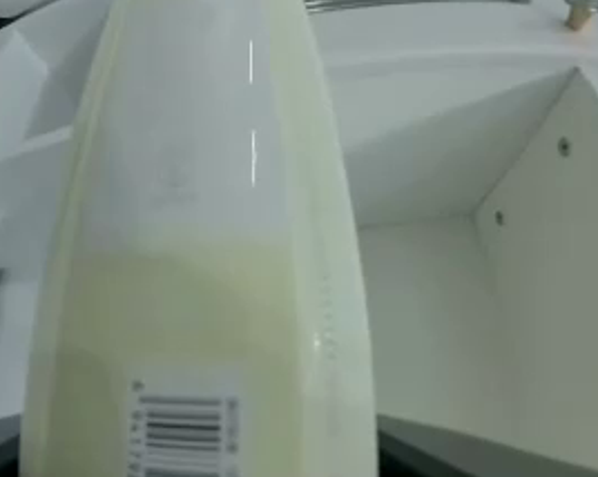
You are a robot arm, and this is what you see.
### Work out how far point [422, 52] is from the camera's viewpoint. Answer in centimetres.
About 20.4 cm from the camera.

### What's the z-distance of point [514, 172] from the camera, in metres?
Estimated at 0.333 m.

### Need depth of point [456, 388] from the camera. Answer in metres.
The camera is 0.331 m from point [456, 388].

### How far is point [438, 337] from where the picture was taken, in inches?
I'd say 13.9 in.

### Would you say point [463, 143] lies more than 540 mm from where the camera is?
no

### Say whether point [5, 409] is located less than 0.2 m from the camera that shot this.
no

